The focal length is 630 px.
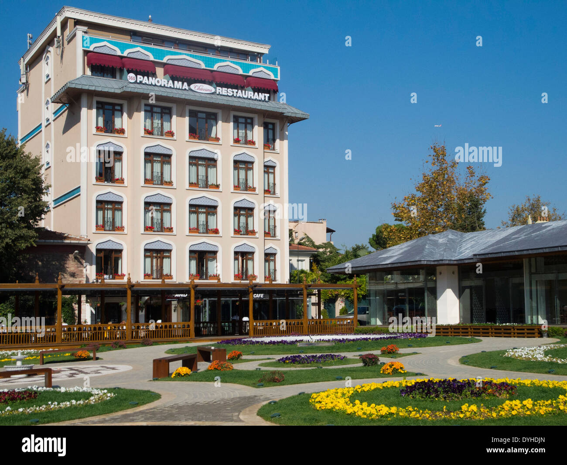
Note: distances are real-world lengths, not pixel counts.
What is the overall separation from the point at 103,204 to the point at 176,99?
32.2ft

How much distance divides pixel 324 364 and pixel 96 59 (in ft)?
116

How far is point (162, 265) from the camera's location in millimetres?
47062

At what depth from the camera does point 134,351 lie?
29.8m

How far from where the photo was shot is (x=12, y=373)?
15844 mm

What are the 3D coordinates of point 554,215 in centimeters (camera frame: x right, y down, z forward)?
(2772, -174, 6488)

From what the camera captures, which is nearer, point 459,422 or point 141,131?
point 459,422

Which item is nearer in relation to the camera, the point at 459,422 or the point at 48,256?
the point at 459,422

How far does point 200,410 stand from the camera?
1236 centimetres

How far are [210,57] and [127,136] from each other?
10.5 m

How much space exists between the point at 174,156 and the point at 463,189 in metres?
25.4

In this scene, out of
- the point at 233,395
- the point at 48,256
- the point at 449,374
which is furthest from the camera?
the point at 48,256

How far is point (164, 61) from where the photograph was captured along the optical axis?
50500mm

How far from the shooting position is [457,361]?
20844 millimetres

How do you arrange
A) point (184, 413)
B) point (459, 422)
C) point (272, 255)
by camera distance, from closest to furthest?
point (459, 422)
point (184, 413)
point (272, 255)

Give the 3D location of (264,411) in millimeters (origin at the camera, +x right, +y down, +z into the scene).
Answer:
(-342, 3307, 11703)

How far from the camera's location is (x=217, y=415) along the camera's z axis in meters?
11.7

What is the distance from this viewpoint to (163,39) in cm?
5284

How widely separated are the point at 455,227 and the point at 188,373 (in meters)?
42.6

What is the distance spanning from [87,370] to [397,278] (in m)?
22.1

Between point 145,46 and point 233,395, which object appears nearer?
point 233,395

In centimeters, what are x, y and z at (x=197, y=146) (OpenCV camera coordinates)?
(-665, -667, 4922)

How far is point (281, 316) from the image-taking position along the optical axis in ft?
175
